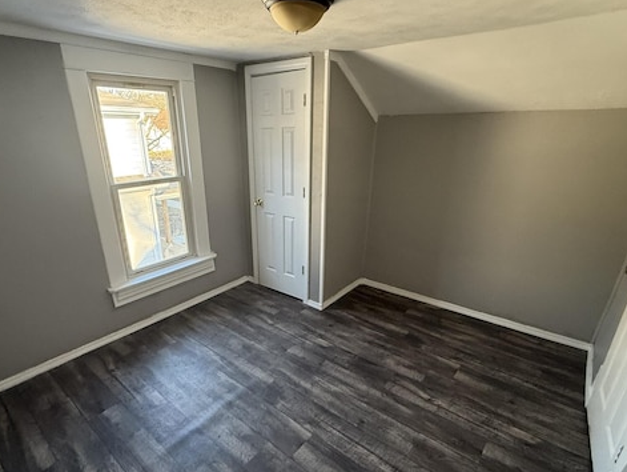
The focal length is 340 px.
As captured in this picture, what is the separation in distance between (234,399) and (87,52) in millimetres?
2356

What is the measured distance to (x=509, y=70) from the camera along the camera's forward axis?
2286 millimetres

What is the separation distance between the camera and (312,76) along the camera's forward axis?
8.72 feet

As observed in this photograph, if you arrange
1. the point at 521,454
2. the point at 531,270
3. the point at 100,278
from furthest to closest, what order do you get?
1. the point at 531,270
2. the point at 100,278
3. the point at 521,454

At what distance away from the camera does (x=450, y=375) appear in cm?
231

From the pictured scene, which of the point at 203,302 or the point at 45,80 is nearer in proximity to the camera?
the point at 45,80

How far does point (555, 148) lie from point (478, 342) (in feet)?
4.90

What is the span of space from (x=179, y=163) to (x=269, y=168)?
0.79 metres

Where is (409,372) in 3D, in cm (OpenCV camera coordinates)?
(64, 95, 231)

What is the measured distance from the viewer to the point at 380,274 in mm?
3568

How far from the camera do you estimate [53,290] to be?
2065mm

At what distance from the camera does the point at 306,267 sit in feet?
10.1

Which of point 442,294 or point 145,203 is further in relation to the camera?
point 442,294

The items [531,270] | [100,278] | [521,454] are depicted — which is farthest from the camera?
[531,270]

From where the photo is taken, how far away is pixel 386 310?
3.14 m

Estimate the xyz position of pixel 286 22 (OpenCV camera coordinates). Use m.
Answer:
(-0.12, -0.85, 1.42)

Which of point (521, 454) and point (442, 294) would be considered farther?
point (442, 294)

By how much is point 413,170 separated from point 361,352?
66.2 inches

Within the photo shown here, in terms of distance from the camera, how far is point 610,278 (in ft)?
8.33

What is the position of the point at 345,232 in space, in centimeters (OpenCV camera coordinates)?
(28, -1, 323)

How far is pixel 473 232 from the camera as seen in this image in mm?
2998

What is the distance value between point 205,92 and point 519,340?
3221 millimetres

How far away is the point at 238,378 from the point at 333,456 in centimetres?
80
